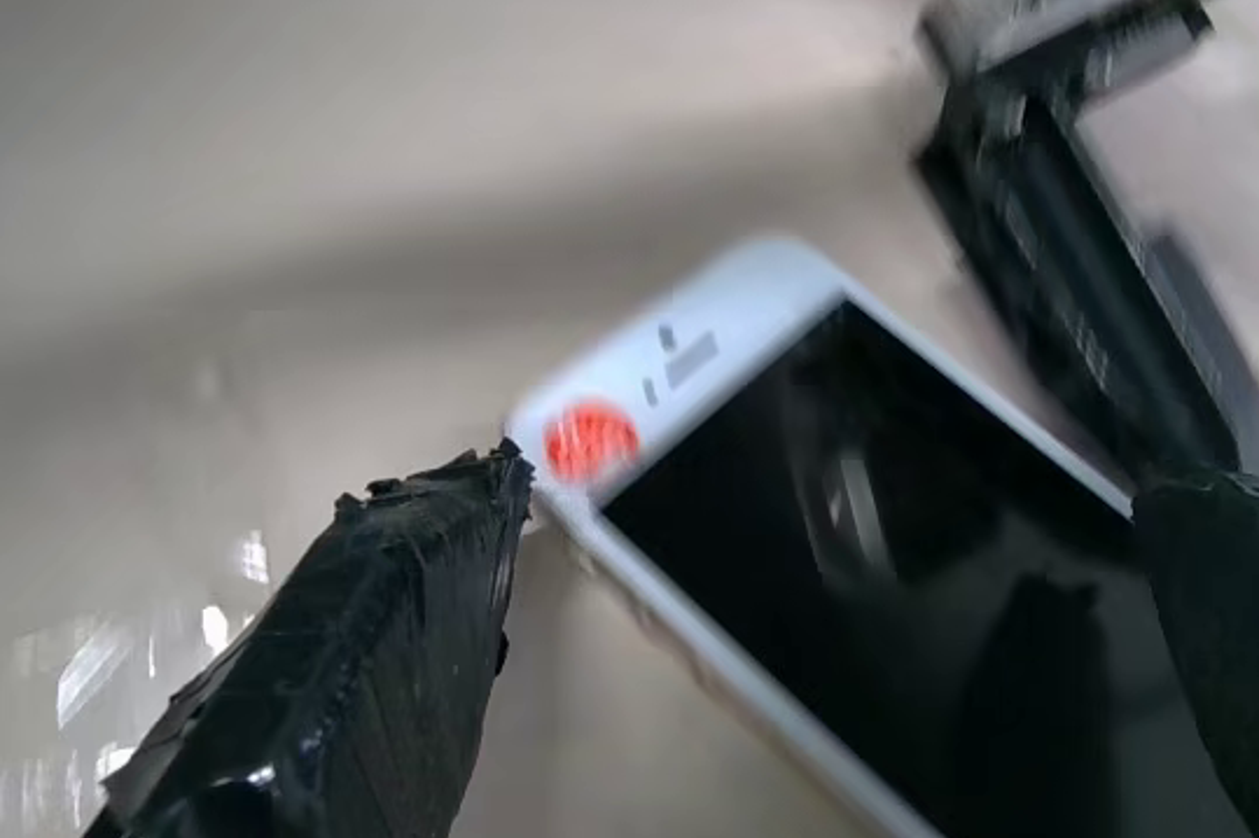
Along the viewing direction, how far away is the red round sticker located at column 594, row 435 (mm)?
120 mm
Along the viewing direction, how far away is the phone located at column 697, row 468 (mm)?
120 mm
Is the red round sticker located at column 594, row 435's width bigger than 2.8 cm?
nope
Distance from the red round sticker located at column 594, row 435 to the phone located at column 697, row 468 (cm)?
1.4 cm
